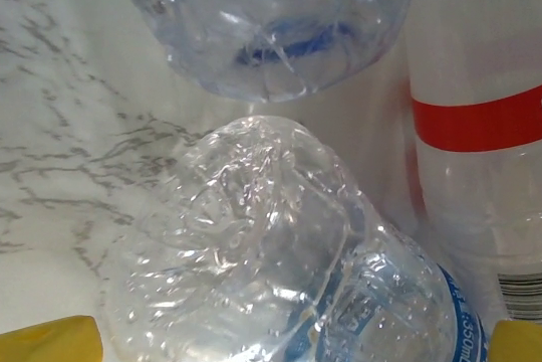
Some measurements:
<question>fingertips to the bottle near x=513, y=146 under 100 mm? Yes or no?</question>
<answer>yes</answer>
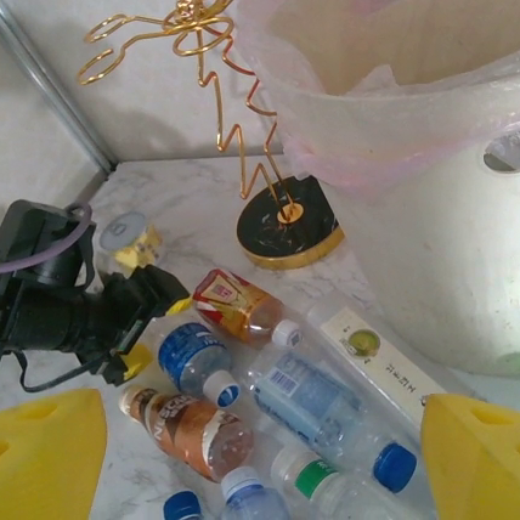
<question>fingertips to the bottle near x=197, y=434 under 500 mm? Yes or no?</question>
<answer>yes</answer>
